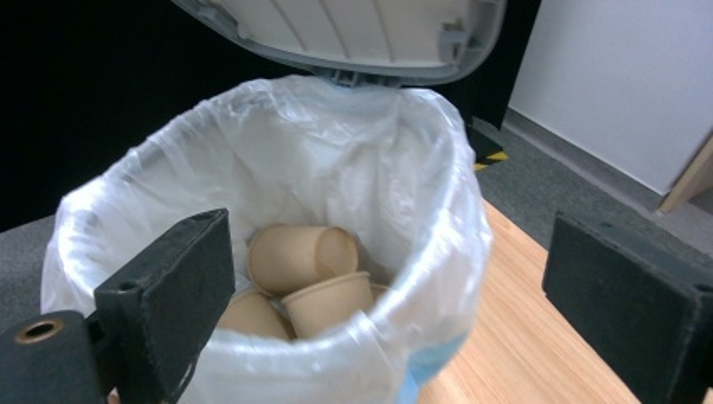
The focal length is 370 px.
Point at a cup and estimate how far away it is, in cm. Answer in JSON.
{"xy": [300, 256], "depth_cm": 30.1}
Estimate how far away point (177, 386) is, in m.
0.068
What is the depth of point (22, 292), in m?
1.139
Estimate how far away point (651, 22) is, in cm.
111.0
